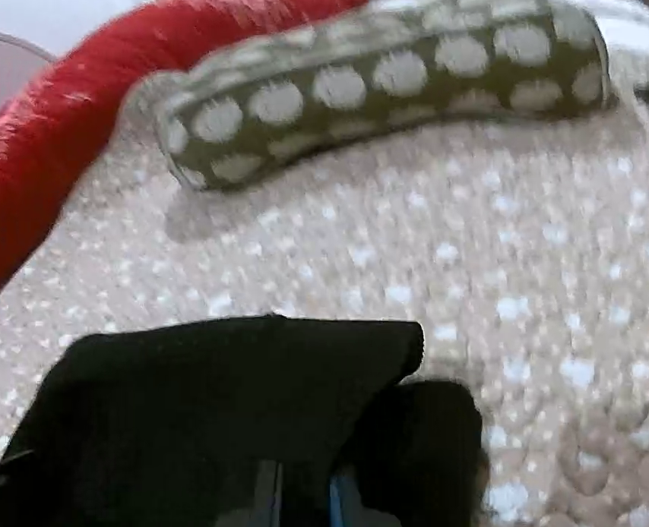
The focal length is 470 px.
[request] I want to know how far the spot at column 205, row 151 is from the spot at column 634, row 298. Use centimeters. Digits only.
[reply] 33.1
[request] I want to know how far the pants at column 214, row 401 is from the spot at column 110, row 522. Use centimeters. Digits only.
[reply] 5.9
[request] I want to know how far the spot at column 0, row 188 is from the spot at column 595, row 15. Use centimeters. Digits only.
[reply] 98.3
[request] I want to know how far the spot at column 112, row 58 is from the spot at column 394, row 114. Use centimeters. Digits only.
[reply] 45.9
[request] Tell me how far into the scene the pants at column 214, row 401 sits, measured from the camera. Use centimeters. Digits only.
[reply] 15.6
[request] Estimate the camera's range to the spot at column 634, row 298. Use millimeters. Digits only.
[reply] 184
